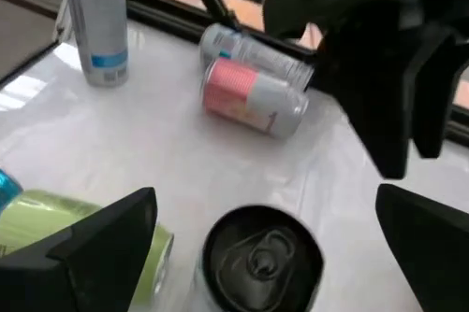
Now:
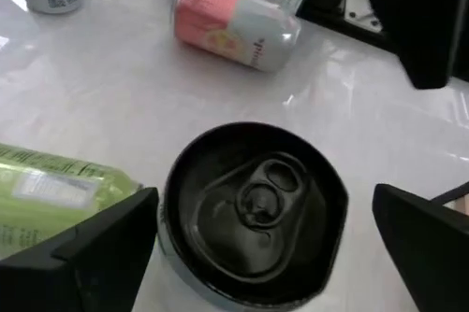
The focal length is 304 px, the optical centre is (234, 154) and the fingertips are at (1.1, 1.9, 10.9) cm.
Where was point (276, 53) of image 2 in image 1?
[287, 124]
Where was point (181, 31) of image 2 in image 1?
[208, 102]
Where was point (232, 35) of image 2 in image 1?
[250, 108]
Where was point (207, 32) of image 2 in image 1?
[229, 104]
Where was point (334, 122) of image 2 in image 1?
[339, 182]
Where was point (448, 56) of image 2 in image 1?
[402, 149]
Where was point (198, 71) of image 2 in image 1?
[221, 134]
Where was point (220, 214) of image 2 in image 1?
[236, 267]
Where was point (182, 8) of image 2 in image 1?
[210, 85]
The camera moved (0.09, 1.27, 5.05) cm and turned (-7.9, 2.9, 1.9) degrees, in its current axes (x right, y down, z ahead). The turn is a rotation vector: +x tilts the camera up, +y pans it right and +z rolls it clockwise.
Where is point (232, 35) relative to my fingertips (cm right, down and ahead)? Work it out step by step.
Match in image 1: (250, 108)
Lens distortion: small
Without the rotation = (250, 108) rotated by (7.9, -2.9, -1.9) degrees = (233, 64)
Disparity in y = 64 - 35 = 29 px
Pixels from centre = 64 - 154 = -90 px
Depth = (focal length × move down - pixels from centre × move ahead) / disparity = (304 × 1.27 - (-90) × 5.05) / 29 = (386.08 - (-454.5)) / 29 = 840.58 / 29 = 29.0 cm
Right of the camera = (x - centre x) × depth / focal length = (232 - 234) × 29.0 / 304 = -0.2 cm
Down from the camera = (y - centre y) × depth / focal length = (35 - 154) × 29.0 / 304 = -11.4 cm
Offset = (right, down, depth) - fingertips = (-0.2, -11.4, 29.0) - (1.1, 1.9, 10.9) = (-1.3, -13.3, 18.1) cm
If I closed now, would that point be between the fingertips? no
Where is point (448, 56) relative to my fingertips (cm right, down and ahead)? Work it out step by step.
Match in image 1: (402, 149)
Lens distortion: small
Without the rotation = (402, 149) rotated by (7.9, -2.9, -1.9) degrees = (383, 102)
Disparity in x = 383 - 448 = -65 px
Pixels from centre = 383 - 234 = 149 px
Depth = (focal length × move right - pixels from centre × move ahead) / disparity = (304 × 0.09 - 149 × 5.05) / (-65) = (27.36 - 752.45) / (-65) = -725.09 / (-65) = 11.2 cm
Right of the camera = (x - centre x) × depth / focal length = (448 - 234) × 11.2 / 304 = 7.9 cm
Down from the camera = (y - centre y) × depth / focal length = (56 - 154) × 11.2 / 304 = -3.6 cm
Offset = (right, down, depth) - fingertips = (7.9, -3.6, 11.2) - (1.1, 1.9, 10.9) = (6.8, -5.5, 0.3) cm
If I closed now, would that point be between the fingertips? no
